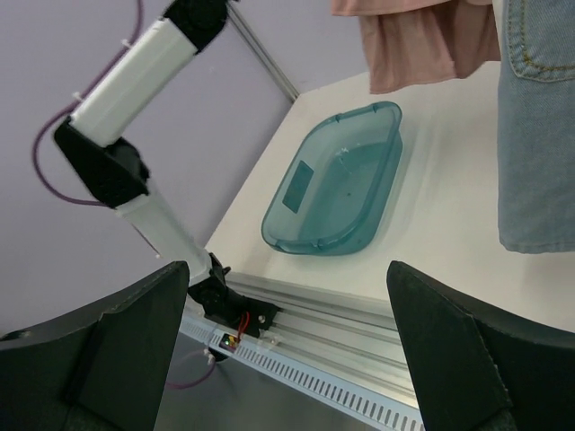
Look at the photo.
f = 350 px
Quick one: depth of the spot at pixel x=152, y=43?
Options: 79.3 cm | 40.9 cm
40.9 cm
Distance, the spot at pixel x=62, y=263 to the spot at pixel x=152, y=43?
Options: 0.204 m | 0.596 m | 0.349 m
0.596 m
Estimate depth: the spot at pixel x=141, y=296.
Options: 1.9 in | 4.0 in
4.0 in
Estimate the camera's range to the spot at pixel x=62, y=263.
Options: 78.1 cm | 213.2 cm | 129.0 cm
78.1 cm
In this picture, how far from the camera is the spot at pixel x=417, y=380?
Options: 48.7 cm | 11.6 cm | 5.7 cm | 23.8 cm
11.6 cm
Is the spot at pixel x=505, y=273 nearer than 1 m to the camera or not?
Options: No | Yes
Yes
